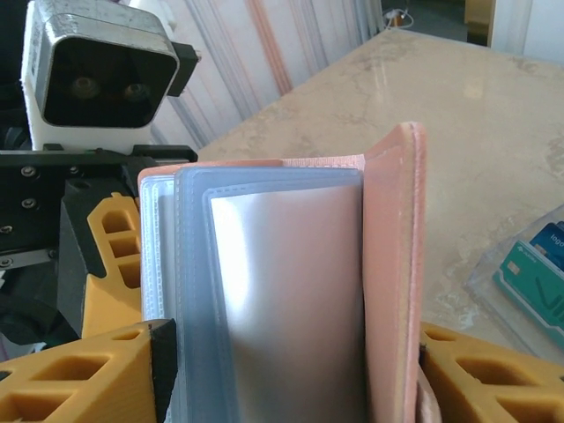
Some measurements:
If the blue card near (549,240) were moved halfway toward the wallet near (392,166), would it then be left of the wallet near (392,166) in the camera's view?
no
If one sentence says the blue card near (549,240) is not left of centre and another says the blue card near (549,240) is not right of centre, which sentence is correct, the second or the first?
the first
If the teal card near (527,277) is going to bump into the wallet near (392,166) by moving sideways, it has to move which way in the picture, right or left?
left
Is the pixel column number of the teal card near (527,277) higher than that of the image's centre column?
yes
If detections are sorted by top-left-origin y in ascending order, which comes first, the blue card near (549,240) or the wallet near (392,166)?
the wallet
